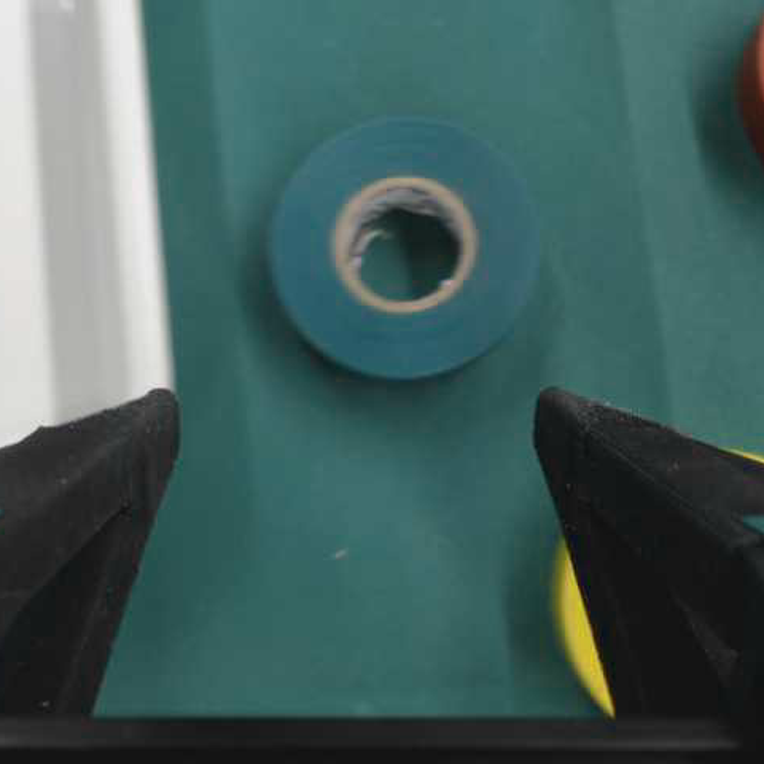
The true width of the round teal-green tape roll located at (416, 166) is 2.7 in.
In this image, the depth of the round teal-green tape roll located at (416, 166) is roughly 10.6 in.
